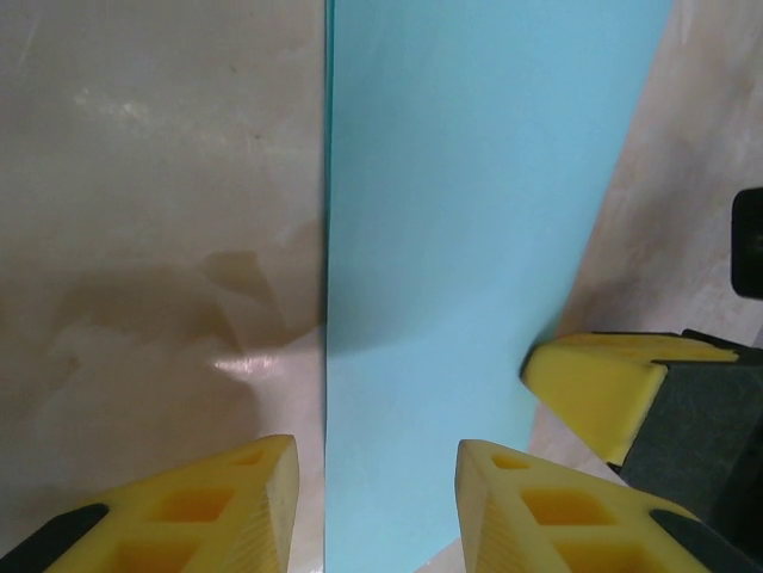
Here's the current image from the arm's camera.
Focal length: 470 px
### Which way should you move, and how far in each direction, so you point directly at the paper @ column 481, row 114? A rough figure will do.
Approximately 22 mm right and 62 mm up.

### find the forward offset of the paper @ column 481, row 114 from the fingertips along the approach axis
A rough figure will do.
That'd be 40 mm.

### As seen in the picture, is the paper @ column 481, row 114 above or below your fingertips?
In the picture, the paper @ column 481, row 114 is above the fingertips.

